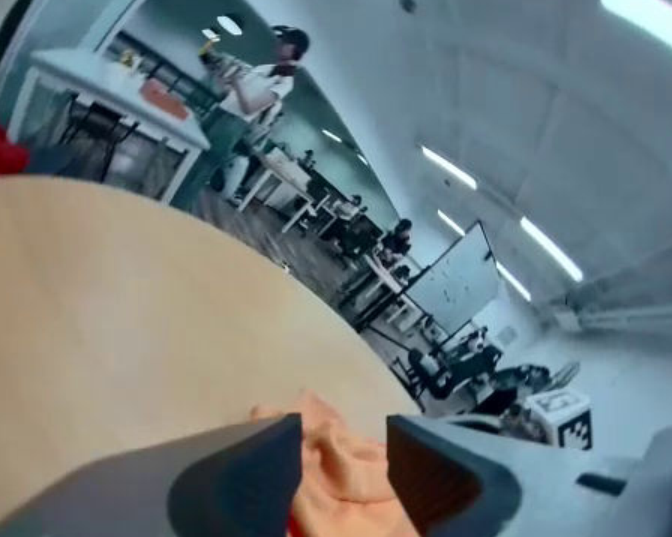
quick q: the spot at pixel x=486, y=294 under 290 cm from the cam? Yes.
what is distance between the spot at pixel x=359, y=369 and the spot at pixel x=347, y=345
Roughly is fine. 7 cm.
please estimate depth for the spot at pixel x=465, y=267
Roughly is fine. 187 cm.
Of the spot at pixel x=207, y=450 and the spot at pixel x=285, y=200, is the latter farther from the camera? Yes.
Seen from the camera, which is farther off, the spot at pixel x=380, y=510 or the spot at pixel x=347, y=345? The spot at pixel x=347, y=345.
